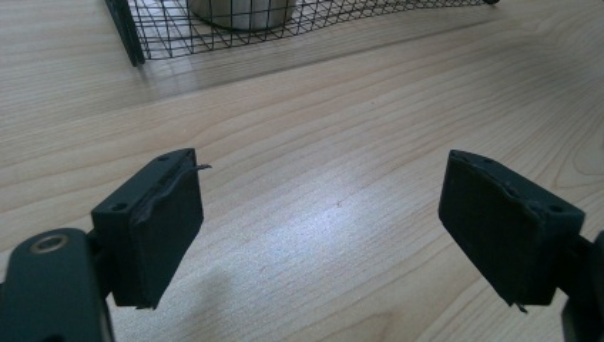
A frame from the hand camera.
(1) How far does the camera sit from the surface at <497, 57>? A rough figure will do. Use a full sentence.
Solution: The camera is separated from the surface at <497, 57> by 27 cm.
(2) depth from camera for the surface at <40, 84>
A rough figure will do. Use a full sentence.
Solution: Seen from the camera, the surface at <40, 84> lies at a depth of 17 cm.
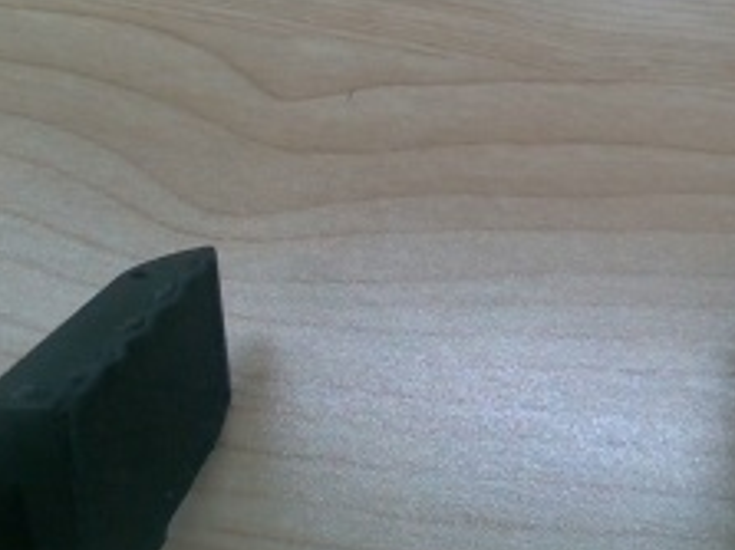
(3) How far does the camera sit from the surface at <690, 120>? A rough figure will do. Use a full sentence.
Solution: The camera is separated from the surface at <690, 120> by 12 cm.
(4) depth from camera for the surface at <624, 242>
A rough figure will do. Use a full sentence.
Solution: Seen from the camera, the surface at <624, 242> lies at a depth of 11 cm.
